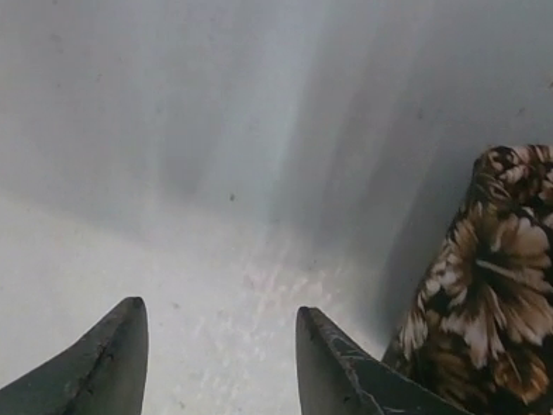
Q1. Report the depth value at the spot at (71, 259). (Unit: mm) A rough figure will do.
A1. 166 mm, roughly.

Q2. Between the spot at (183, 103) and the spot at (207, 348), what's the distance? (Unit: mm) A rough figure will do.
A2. Close to 72 mm.

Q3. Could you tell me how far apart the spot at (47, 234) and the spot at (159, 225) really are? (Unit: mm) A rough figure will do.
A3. The distance is about 32 mm.

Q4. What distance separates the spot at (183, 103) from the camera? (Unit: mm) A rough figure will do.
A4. Looks like 148 mm.

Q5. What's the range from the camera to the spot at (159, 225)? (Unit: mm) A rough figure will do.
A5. 161 mm or so.

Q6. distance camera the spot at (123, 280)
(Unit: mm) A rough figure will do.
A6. Somewhere near 168 mm.

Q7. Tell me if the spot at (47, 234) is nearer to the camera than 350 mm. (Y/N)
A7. Y

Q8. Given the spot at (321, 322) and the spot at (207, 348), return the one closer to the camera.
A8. The spot at (321, 322) is closer to the camera.

